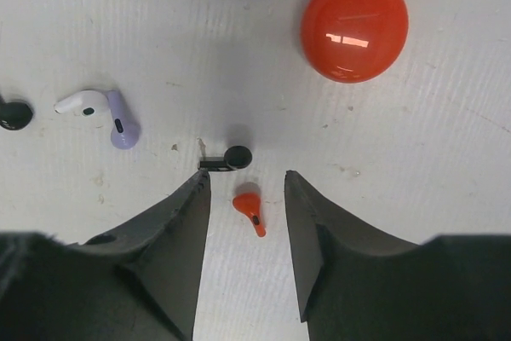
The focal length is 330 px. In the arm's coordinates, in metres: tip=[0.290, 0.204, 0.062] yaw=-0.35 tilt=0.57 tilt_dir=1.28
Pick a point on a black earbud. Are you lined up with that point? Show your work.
Black earbud: at (228, 159)
Spot straight below the gripper: (251, 148)
Offset right in the picture ~ -0.012 m
Offset up in the picture ~ -0.007 m
Picture right, in the arm's axes = (cos(yaw), sin(yaw)) = (cos(-0.35), sin(-0.35)) = (0.939, -0.343)
Picture up, in the arm's axes = (-sin(yaw), cos(yaw)) = (0.343, 0.939)
Move = offset right * picture right + offset up * picture up = -0.012 * (0.939, -0.343) + (-0.007) * (0.343, 0.939) = (-0.014, -0.002) m
Target = tip + move = (0.290, 0.204) + (-0.014, -0.002) = (0.276, 0.202) m
Distance to move = sqrt((-0.014)**2 + (-0.002)**2) = 0.014 m
Lined up (within 0.02 m)? 0.014 < 0.02, so yes
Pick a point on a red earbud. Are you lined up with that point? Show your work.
Red earbud: at (249, 209)
Spot straight below the gripper: (251, 148)
Offset right in the picture ~ 0.000 m
Offset up in the picture ~ -0.036 m
Picture right, in the arm's axes = (cos(yaw), sin(yaw)) = (cos(-0.35), sin(-0.35)) = (0.939, -0.343)
Picture up, in the arm's axes = (-sin(yaw), cos(yaw)) = (0.343, 0.939)
Move = offset right * picture right + offset up * picture up = 0.000 * (0.939, -0.343) + (-0.036) * (0.343, 0.939) = (-0.012, -0.034) m
Target = tip + move = (0.290, 0.204) + (-0.012, -0.034) = (0.278, 0.170) m
Distance to move = sqrt((-0.012)**2 + (-0.034)**2) = 0.036 m
Lined up (within 0.02 m)? 0.036 >= 0.02, so no
